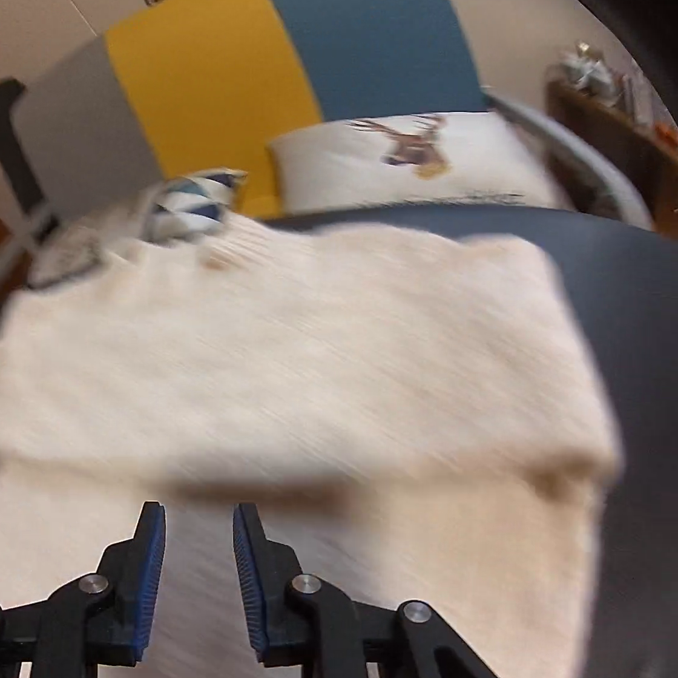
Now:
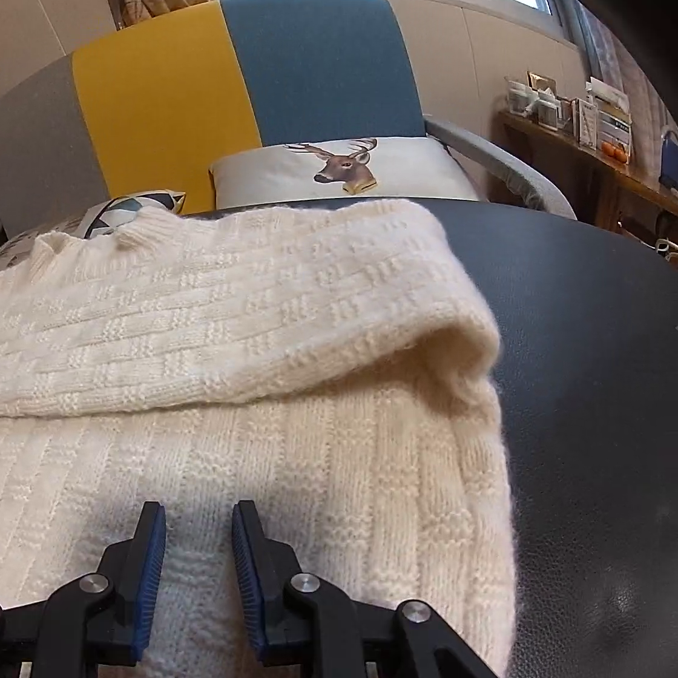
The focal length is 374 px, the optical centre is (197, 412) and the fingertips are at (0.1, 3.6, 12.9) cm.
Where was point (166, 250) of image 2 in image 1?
[262, 274]
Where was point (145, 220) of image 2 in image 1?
[233, 232]
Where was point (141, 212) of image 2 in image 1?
[227, 221]
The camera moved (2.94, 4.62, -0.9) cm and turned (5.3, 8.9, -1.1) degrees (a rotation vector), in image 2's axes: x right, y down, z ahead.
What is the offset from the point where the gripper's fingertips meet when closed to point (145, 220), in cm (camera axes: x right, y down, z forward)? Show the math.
Same point in image 1: (233, 232)
Lens distortion: too large to triangulate
Depth by eye: about 26.6 cm
Right of the camera: about -4.1 cm
Down from the camera: about -15.2 cm
Offset = (right, down, depth) - fingertips = (-4.1, -15.2, 26.6) - (0.1, 3.6, 12.9) = (-4.2, -18.8, 13.7) cm
Between the fingers? no
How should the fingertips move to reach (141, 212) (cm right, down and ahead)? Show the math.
Same point in image 1: (227, 221)
Lens distortion: too large to triangulate
Depth by eye: about 27.3 cm
Right of the camera: about -4.6 cm
Down from the camera: about -16.4 cm
Offset = (right, down, depth) - fingertips = (-4.6, -16.4, 27.3) - (0.1, 3.6, 12.9) = (-4.7, -20.0, 14.4) cm
Between the fingers? no
